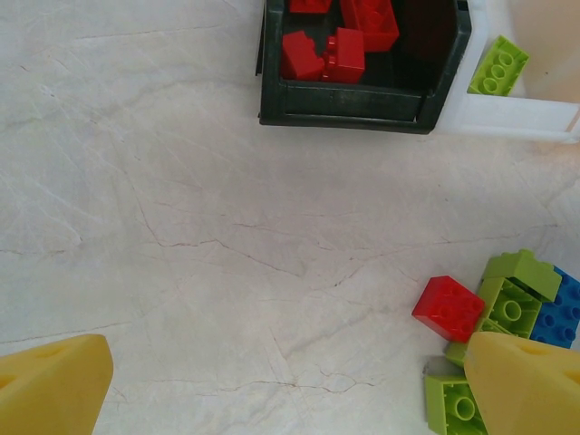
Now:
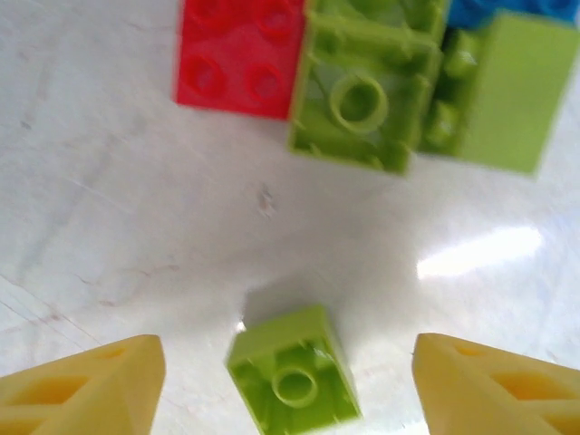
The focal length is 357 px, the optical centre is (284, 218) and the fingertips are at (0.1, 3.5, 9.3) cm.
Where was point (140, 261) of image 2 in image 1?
[355, 373]
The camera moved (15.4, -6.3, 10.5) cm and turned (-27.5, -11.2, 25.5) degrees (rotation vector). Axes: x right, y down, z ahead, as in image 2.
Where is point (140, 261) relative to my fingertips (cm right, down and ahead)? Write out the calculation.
Match in image 1: (355, 373)
Lens distortion: small
Without the rotation = (355, 373) rotated by (27.5, 11.2, -25.5) degrees = (447, 141)
Parallax in x = 447 − 140 = 307 px
Pixels from centre = 447 − 284 = 163 px
Depth = (focal length × move right − pixels from centre × move ahead) / parallax = (357 × 15.4 − 163 × 10.5) / 307 = (5497.8 − 1711.5) / 307 = 3786.3 / 307 = 12.3 cm
Right of the camera = (x − centre x) × depth / focal length = (140 − 284) × 12.3 / 357 = -5.0 cm
Down from the camera = (y − centre y) × depth / focal length = (261 − 218) × 12.3 / 357 = 1.5 cm
Offset = (right, down, depth) − fingertips = (-5.0, 1.5, 12.3) − (0.1, 3.5, 9.3) = (-5.1, -2.0, 3.0) cm
If I closed now, would that point be between the fingertips? no
